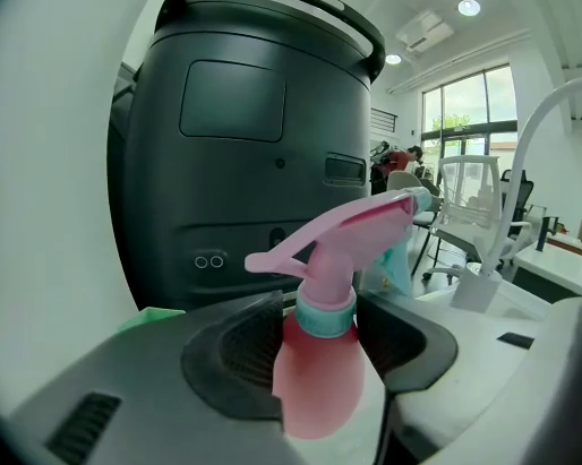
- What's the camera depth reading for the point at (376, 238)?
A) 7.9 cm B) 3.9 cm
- A
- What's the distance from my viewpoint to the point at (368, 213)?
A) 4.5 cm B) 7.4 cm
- B
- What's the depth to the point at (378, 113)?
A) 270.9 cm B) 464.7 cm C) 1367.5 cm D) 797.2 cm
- B
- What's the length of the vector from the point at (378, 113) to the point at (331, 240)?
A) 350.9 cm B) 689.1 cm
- B
